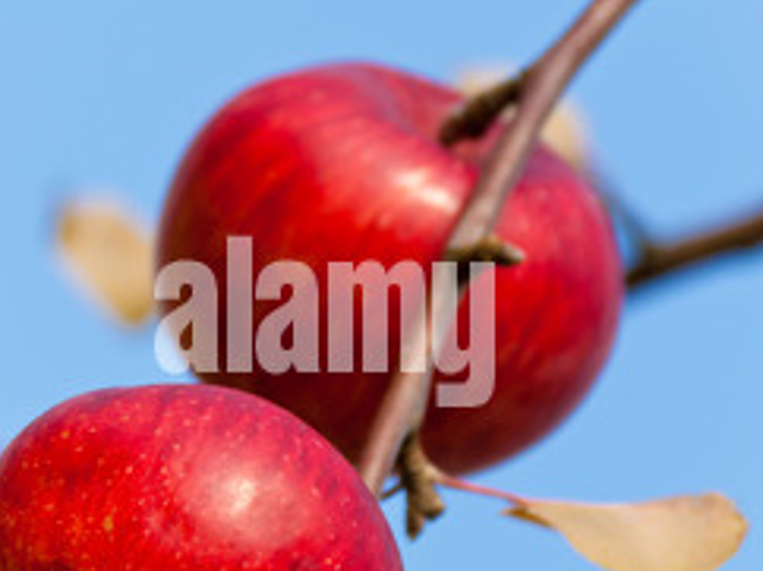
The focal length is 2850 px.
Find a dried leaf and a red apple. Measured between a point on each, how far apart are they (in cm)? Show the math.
Dried leaf: pixel (647, 534), depth: about 41.1 cm
Red apple: pixel (389, 216), depth: about 47.8 cm
Offset in the image plane: about 6.1 cm
Depth offset = 47.8 - 41.1 = 6.7 cm
Distance = sqrt(offset in the image plane^2 + depth offset^2) = sqrt(6.1^2 + 6.7^2) = 9.1 cm
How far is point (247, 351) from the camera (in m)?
0.472
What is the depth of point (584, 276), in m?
0.492
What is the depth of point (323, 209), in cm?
47.9
